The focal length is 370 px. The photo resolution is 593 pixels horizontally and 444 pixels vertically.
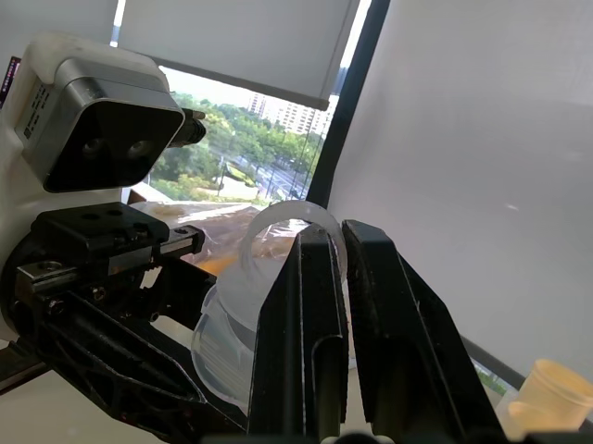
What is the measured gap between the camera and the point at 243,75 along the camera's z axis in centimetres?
102.0

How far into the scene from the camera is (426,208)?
753mm

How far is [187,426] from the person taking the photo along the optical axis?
86mm

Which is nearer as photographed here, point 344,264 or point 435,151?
point 344,264

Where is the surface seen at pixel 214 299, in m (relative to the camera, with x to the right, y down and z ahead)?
(-0.023, 0.023, 0.106)

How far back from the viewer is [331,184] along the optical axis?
0.98m

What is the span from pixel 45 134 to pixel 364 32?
0.89 metres

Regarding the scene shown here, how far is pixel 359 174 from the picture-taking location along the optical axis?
87.9 cm

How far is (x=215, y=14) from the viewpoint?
3.454 ft

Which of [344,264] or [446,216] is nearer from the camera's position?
[344,264]

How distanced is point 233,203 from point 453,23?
22.26 inches

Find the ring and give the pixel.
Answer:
[277, 217]

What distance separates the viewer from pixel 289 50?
3.123 feet

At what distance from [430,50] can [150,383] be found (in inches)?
33.06

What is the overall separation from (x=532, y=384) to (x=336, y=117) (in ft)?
2.31

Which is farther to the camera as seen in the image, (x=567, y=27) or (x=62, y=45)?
(x=567, y=27)

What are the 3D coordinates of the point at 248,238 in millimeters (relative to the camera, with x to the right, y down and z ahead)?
(-13, 5, 105)

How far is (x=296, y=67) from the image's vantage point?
3.099 feet
